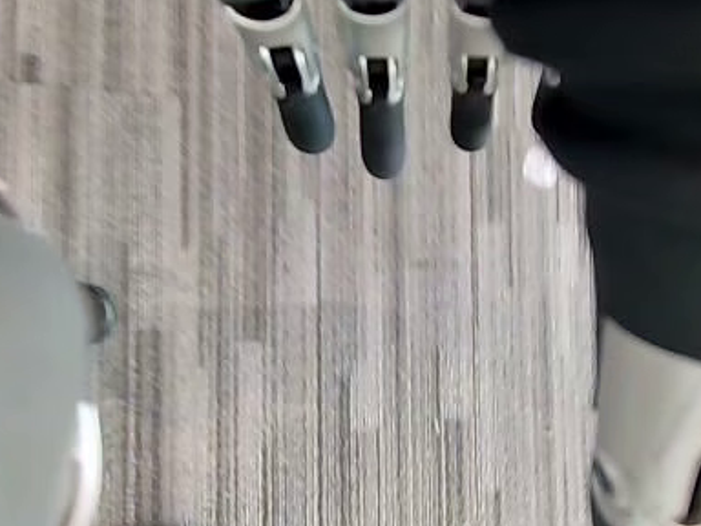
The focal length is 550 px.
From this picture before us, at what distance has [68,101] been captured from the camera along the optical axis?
1.849ft

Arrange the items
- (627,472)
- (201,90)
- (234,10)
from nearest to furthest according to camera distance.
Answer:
(627,472) < (234,10) < (201,90)

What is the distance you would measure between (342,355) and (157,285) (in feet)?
0.650

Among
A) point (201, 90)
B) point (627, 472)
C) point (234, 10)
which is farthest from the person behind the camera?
point (201, 90)

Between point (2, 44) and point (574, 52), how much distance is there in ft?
2.026

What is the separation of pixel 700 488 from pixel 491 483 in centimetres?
63.5

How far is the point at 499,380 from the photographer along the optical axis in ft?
2.186

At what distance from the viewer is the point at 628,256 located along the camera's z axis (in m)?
0.069

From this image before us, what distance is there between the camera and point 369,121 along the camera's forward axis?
0.184 meters

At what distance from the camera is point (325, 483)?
61.0 centimetres

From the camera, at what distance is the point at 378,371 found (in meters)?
0.629

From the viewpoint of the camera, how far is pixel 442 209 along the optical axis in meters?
0.655

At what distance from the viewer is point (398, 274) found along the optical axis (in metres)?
0.639

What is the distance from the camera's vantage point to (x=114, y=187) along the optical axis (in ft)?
1.872

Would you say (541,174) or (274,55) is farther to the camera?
(541,174)

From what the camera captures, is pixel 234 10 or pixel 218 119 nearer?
pixel 234 10

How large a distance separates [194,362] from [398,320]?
218mm

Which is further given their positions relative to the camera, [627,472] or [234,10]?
[234,10]

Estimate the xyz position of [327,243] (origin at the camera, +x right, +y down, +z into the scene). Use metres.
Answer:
(-0.023, -0.022, 0.619)

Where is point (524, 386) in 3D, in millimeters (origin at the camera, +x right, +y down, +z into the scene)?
(221, 156, 674)

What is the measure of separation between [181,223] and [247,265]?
0.244ft

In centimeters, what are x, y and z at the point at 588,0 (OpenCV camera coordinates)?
(2.6, -2.9, 5.7)

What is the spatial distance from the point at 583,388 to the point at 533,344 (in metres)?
0.098
